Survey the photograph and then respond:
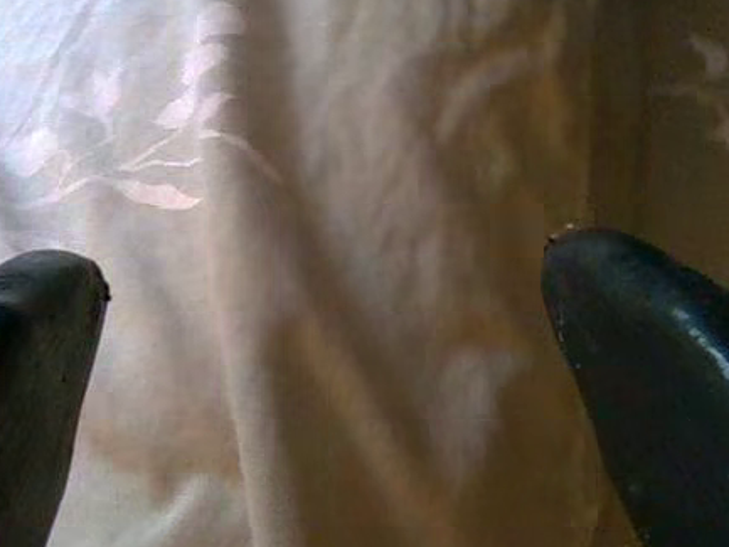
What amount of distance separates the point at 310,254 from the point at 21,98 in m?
0.150

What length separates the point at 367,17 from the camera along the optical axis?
7.48 inches

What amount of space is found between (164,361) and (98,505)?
1.31 inches

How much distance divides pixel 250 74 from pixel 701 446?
143 millimetres

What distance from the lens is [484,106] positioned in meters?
0.179

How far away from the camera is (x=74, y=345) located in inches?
3.37

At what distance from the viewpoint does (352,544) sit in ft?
0.407

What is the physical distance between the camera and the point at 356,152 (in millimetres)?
168

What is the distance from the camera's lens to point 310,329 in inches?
5.41

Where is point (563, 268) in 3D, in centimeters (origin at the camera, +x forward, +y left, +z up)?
(9.7, -2.7, 0.1)

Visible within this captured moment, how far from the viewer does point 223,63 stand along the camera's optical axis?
0.588ft

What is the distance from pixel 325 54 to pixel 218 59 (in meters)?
0.029

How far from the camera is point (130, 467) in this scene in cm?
14.3

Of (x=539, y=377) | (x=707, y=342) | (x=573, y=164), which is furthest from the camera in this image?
(x=573, y=164)

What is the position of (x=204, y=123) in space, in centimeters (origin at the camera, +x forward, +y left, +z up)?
(16.6, 4.0, 3.6)

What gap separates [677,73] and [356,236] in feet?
0.712

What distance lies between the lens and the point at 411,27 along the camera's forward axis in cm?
18.7

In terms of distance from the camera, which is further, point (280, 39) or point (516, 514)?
point (280, 39)

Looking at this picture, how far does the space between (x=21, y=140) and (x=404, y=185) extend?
0.136 meters

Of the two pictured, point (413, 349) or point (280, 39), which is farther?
point (280, 39)

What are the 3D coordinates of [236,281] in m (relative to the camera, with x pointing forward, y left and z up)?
(0.145, 0.028, -0.002)

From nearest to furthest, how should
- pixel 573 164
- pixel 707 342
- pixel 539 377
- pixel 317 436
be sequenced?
1. pixel 707 342
2. pixel 317 436
3. pixel 539 377
4. pixel 573 164

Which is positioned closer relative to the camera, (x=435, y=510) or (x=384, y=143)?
(x=435, y=510)
